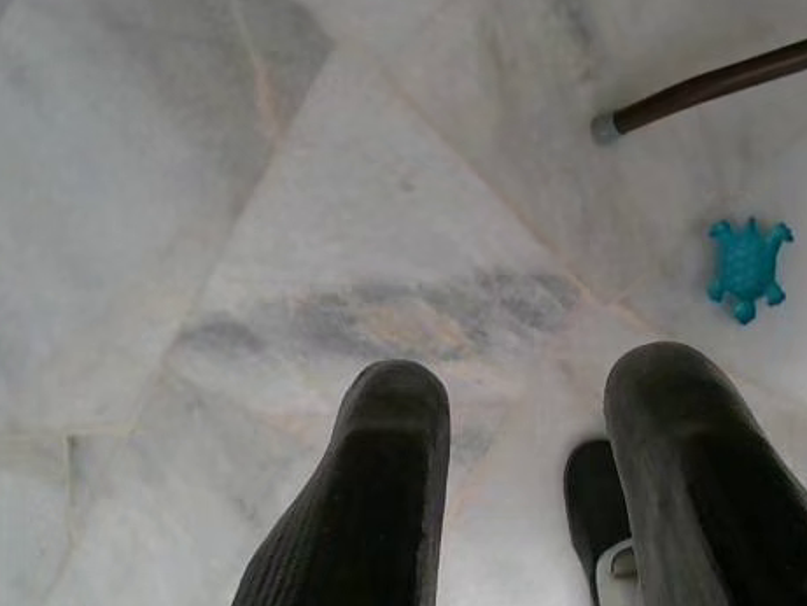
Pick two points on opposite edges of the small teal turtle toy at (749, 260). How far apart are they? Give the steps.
Real span ≈ 8.6 cm
Opposite edges: (748, 321), (751, 219)
Apparent span = √((751 − 748)² + (321 − 219)²) = 102 px
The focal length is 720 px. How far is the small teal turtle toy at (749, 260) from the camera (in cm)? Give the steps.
Distance = focal length × real span / apparent span = 720 × 8.6 / 102 = 60.7 cm
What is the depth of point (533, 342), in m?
0.627
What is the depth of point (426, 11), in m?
0.641
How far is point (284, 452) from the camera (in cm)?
64.8
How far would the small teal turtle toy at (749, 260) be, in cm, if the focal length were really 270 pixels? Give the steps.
Distance = focal length × real span / apparent span = 270 × 8.6 / 102 = 22.8 cm
